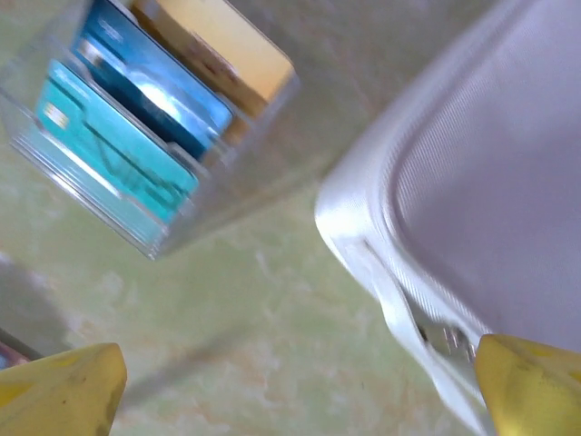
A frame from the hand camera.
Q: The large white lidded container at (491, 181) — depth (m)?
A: 0.167 m
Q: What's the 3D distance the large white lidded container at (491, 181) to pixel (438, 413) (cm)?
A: 17.2 cm
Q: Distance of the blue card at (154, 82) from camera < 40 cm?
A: yes
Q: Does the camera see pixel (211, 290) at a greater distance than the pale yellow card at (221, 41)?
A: yes
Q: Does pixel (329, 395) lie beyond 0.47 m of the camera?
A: no
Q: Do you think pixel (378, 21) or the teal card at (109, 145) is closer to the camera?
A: the teal card at (109, 145)
